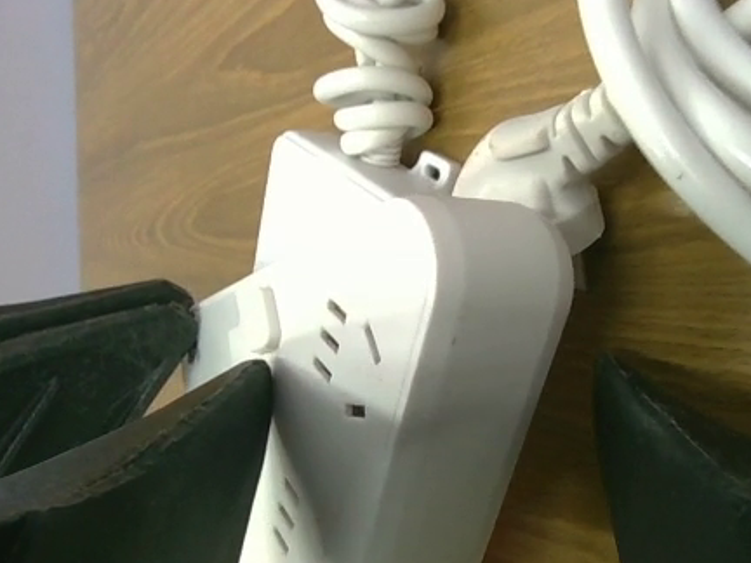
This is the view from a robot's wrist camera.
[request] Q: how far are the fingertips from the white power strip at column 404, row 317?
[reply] Approximately 0.045 m.
